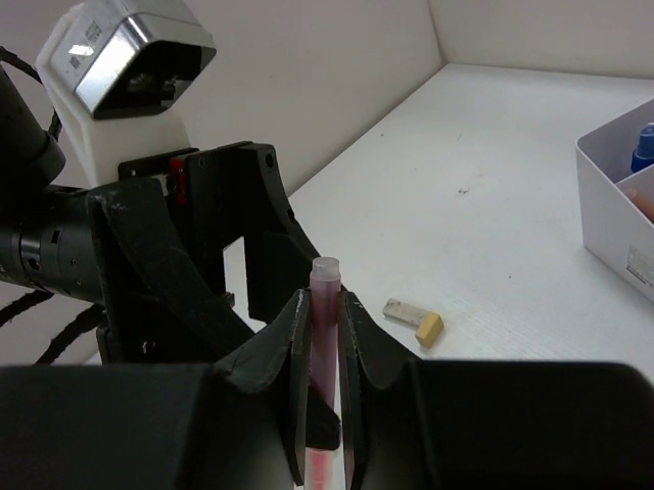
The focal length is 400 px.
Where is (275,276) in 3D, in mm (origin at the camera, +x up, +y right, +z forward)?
(-18, -26, 218)

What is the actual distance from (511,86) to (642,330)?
478 mm

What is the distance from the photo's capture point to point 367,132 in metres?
0.80

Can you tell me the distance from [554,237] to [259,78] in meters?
0.48

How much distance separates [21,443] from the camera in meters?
0.03

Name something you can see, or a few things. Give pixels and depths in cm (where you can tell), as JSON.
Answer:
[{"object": "clear cap", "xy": [325, 278]}, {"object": "translucent white rectangular box", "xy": [611, 219], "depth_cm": 35.2}]

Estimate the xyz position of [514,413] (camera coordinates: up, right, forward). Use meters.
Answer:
(-0.013, 0.015, 0.031)

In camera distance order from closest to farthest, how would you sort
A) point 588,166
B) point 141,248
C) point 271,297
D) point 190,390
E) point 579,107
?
1. point 190,390
2. point 141,248
3. point 271,297
4. point 588,166
5. point 579,107

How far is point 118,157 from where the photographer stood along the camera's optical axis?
0.15 m

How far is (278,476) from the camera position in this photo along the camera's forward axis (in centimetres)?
7.1

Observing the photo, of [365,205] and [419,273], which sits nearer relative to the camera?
[419,273]

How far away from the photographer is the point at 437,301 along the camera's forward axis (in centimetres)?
46.0

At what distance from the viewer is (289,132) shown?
711mm

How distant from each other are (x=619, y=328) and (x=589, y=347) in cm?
3.3

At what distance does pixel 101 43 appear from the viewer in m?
0.14

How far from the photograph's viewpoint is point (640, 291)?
1.214ft

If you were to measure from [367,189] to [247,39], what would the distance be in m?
0.29

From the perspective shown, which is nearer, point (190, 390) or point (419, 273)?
point (190, 390)
